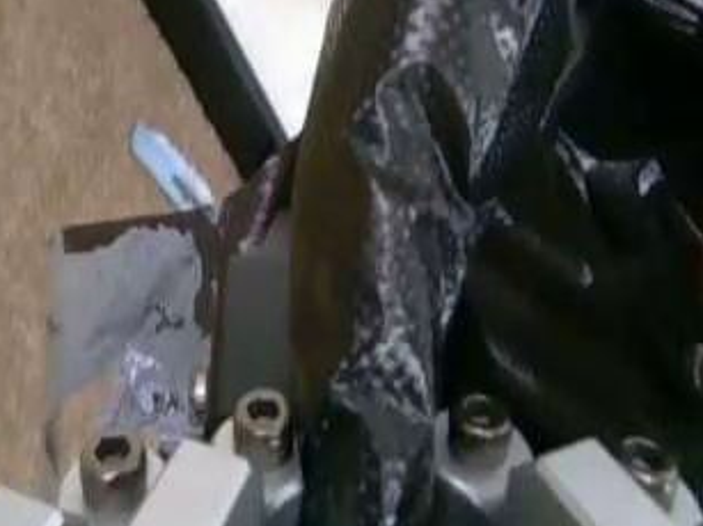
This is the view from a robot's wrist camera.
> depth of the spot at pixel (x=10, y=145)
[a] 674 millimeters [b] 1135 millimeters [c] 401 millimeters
c
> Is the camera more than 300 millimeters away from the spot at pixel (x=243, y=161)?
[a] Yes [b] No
a
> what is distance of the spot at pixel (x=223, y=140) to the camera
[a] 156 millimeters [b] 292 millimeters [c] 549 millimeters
c
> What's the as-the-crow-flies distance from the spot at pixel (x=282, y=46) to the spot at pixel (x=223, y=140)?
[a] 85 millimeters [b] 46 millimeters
a
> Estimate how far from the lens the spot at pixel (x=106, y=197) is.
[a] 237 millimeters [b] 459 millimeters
b
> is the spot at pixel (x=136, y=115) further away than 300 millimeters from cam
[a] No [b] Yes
b
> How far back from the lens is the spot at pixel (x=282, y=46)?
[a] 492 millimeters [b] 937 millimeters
a
